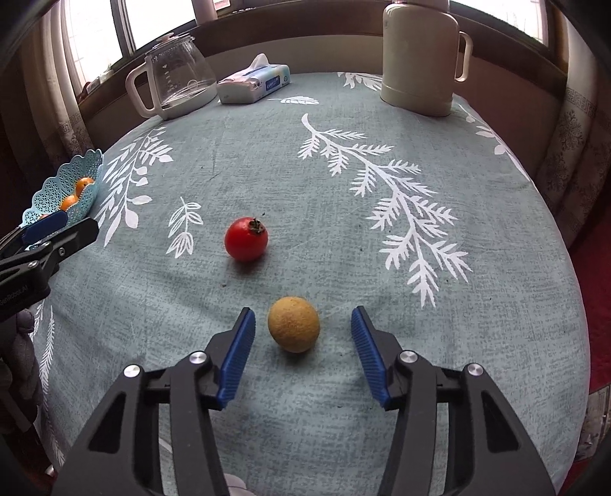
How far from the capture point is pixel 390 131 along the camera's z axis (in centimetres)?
23.4

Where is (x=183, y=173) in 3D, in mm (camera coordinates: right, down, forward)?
(-140, -92, 239)

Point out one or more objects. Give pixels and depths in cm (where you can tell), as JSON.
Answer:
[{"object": "small round yellow-brown fruit", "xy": [293, 324], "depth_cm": 10.6}, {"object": "red tomato", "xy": [246, 239], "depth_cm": 14.2}, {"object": "round table", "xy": [496, 343]}]

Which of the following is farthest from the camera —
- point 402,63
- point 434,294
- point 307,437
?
point 402,63

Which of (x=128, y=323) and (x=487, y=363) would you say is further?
(x=128, y=323)

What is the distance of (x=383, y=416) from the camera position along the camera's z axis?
0.293 feet

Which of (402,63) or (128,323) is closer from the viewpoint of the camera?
(128,323)

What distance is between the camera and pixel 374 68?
0.439 meters

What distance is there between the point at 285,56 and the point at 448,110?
17.36 inches

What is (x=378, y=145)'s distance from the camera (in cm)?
22.0

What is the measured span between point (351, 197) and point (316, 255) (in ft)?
0.194

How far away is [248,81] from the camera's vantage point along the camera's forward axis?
1.046 feet

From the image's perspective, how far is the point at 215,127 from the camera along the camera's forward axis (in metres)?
0.294

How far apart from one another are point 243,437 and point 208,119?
0.407 meters

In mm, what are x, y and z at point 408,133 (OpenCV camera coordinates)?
(124, -139, 231)

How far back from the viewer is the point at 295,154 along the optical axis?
0.733ft

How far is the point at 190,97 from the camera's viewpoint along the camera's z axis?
0.382 metres

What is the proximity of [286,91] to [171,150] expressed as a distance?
240 mm
